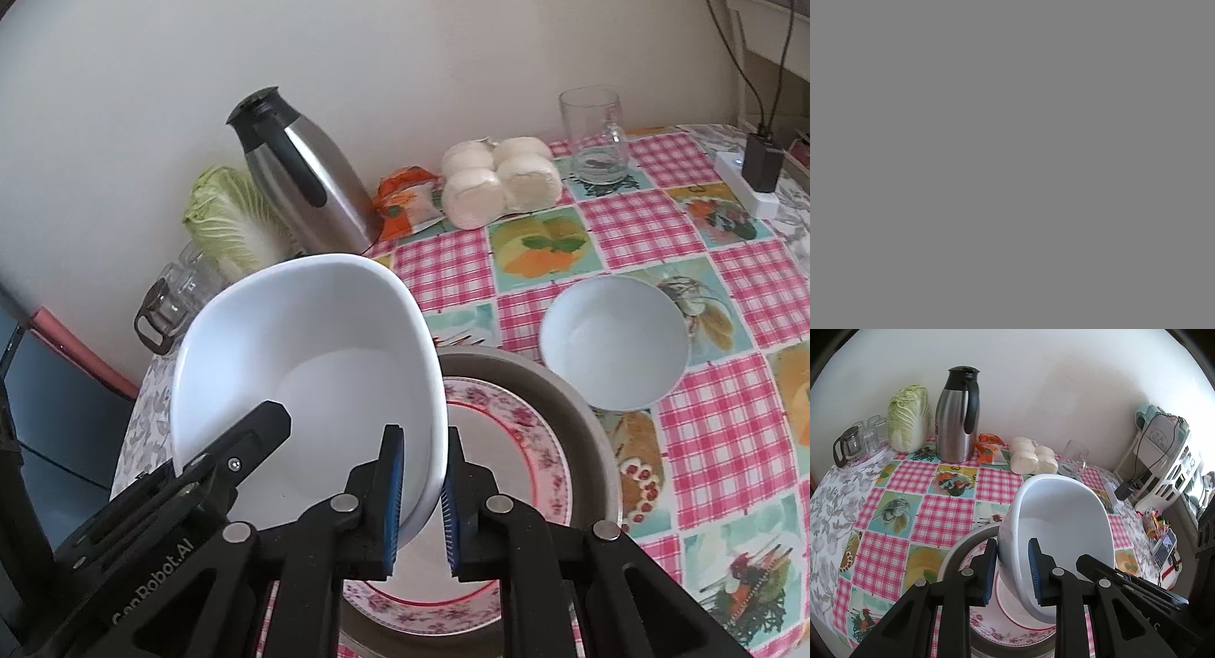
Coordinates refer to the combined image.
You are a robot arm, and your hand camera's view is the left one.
> The small white bowl at pixel (x=614, y=341) is how far from the camera? (Unit: millimeters) A rough figure will do.
240
> Order the grey plate at pixel (x=580, y=416) and the surface at (x=507, y=434) by distance to the camera: which is closest?
grey plate at pixel (x=580, y=416)
> distance camera the surface at (x=448, y=87)
(Unit: millimeters) A rough figure will do.
454
> Depth reading at the surface at (x=397, y=54)? (Unit: millimeters) A rough figure will do.
416
